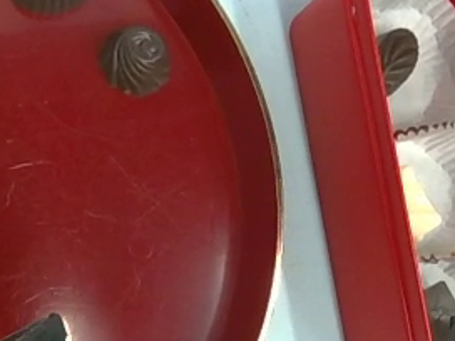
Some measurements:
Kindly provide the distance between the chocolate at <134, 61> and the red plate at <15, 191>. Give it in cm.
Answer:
around 7.0 centimeters
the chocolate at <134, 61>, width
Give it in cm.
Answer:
around 2.8 centimeters
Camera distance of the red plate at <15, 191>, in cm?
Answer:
around 25.7 centimeters
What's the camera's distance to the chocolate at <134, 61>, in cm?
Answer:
around 26.3 centimeters
